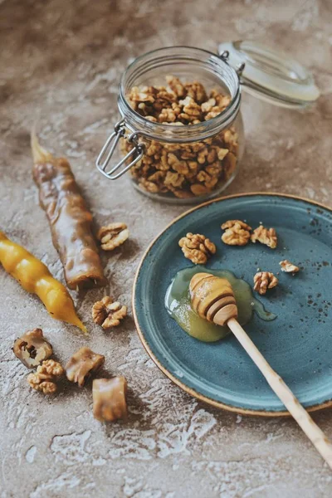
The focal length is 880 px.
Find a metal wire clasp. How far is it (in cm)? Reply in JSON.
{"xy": [111, 149], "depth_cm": 65.5}
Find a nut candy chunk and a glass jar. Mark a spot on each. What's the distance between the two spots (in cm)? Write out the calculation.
Nut candy chunk: at (66, 218), depth ~ 66.7 cm
Glass jar: at (194, 116), depth ~ 65.6 cm
Gap in the image plane ~ 12.3 cm
Depth gap = 66.7 - 65.6 = 1.1 cm
Straight-line distance = sqrt(gap in the image plane**2 + depth gap**2) = sqrt(12.3**2 + 1.1**2) = 12.3 cm
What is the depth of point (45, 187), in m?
0.688
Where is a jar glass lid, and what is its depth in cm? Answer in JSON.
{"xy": [270, 74], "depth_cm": 70.1}
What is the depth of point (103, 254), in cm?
66.8
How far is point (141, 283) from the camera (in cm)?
63.3
